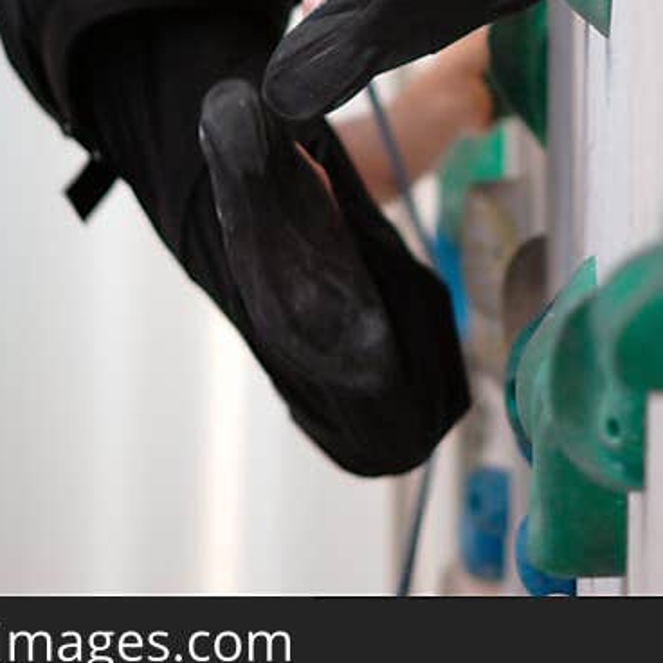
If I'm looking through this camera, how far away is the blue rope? 8.7 ft.
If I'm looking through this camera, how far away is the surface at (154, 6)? 6.7 ft.
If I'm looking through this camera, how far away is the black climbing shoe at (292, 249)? 6.3 ft.
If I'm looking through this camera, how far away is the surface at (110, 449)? 9.8 ft.
